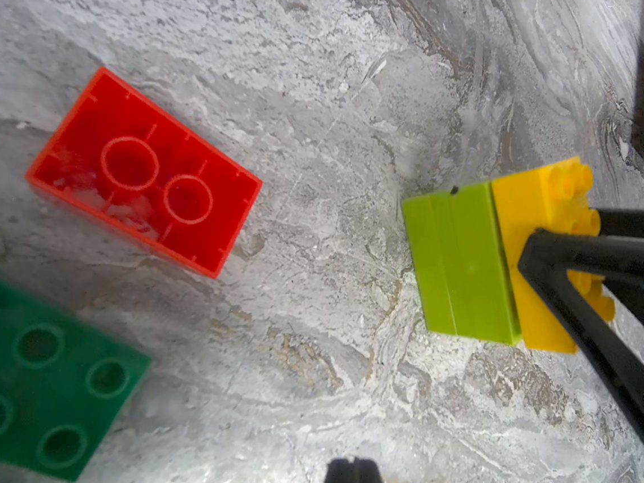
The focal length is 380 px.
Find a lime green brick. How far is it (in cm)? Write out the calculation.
Pixel: (453, 232)
Endpoints: (445, 192), (474, 337)
Size in the image = sqrt((474 - 445)^2 + (337 - 192)^2) = 148 px
Actual size ≈ 6.3 cm
Depth = focal length * actual size / size in the image = 380 * 6.3 / 148 = 16.2 cm
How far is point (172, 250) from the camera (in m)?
0.11
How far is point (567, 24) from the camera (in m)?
0.29
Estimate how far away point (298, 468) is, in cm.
14.9
